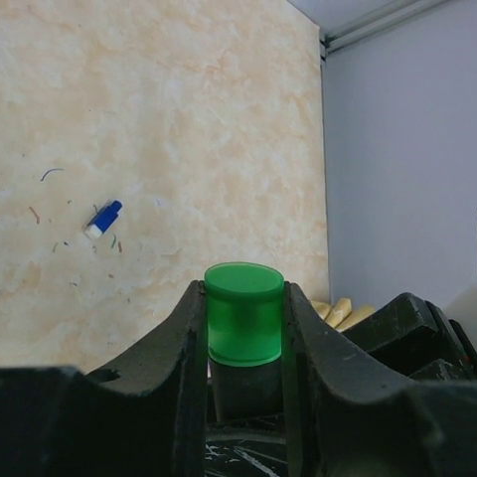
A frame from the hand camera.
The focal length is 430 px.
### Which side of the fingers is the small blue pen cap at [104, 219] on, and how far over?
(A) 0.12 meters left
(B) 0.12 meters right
(A) 0.12 meters left

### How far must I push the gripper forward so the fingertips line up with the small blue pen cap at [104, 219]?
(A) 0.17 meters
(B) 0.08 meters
(A) 0.17 meters

